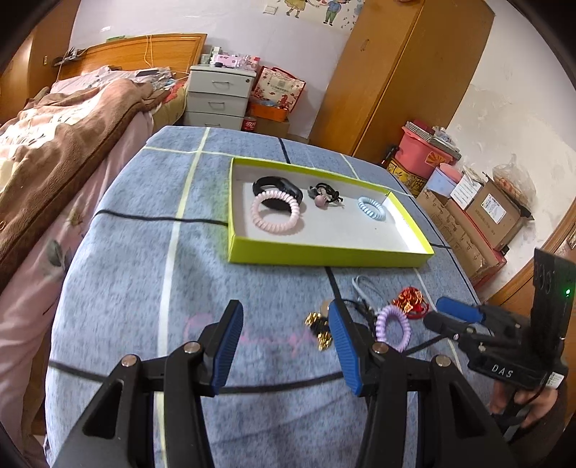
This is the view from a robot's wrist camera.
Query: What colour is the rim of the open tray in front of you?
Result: Yellow-green
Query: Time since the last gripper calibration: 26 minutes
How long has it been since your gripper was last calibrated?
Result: 26 minutes
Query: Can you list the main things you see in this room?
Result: Bed, table, tray, bracelets or hair ties, drawers, boxes, bags
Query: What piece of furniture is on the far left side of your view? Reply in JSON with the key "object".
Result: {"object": "bed"}
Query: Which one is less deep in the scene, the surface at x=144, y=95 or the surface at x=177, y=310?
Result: The surface at x=177, y=310
